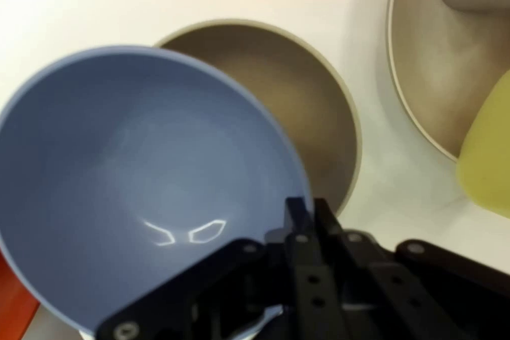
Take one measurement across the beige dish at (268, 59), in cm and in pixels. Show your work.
Real size ≈ 12.0 cm
Edges: (209, 21), (358, 165)
Apparent size = √((358 − 209)² + (165 − 21)²) = 207 px
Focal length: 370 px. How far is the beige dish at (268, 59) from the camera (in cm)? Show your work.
Depth = focal length × real size / apparent size = 370 × 12.0 / 207 = 21.4 cm
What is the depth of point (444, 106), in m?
0.28
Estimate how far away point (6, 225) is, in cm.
17.8
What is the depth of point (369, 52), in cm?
27.3
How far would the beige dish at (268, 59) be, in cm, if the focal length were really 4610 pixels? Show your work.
Depth = focal length × real size / apparent size = 4610 × 12.0 / 207 = 267.2 cm
